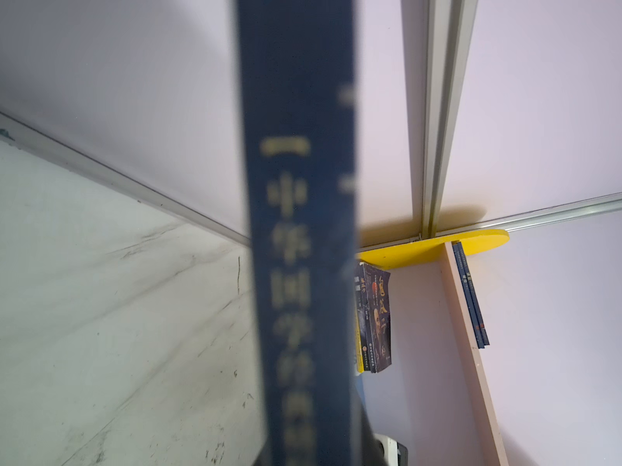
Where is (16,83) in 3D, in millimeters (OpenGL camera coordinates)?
(-258, 123, -240)

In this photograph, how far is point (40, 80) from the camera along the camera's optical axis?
0.24 metres

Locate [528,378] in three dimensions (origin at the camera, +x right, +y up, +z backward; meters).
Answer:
(0.498, -0.312, -0.585)

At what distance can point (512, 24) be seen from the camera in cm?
21.2

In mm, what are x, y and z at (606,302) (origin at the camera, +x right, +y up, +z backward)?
(665, -146, -563)

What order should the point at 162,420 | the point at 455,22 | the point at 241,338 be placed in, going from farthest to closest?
the point at 241,338 > the point at 162,420 > the point at 455,22

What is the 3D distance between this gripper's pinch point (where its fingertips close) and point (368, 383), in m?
0.70

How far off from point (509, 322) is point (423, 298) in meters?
0.20

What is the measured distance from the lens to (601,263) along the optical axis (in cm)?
58.2

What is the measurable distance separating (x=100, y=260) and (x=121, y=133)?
134 mm

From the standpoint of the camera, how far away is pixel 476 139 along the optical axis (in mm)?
350

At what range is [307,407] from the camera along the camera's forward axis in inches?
1.96

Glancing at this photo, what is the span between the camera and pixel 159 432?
324 millimetres

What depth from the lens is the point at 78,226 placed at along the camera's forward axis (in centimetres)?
28.7

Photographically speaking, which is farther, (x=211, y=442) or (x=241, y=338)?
(x=241, y=338)

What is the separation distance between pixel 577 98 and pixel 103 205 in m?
0.57

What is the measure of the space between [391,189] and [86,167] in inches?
17.10

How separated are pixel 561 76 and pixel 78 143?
539 mm

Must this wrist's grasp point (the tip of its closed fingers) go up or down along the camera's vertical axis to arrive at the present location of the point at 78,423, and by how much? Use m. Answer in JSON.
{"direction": "down", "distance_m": 0.117}

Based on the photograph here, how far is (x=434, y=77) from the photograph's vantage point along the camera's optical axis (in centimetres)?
22.5

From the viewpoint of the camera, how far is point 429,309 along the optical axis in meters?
0.69

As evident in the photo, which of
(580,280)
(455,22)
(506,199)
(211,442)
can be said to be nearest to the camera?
(455,22)

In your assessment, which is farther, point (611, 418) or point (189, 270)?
point (611, 418)

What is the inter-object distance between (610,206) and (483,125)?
555 mm

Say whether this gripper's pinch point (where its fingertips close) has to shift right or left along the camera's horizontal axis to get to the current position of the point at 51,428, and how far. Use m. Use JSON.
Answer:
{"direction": "left", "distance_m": 0.227}

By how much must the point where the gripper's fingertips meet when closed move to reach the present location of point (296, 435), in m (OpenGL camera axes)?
(-0.006, 0.013, 0.044)
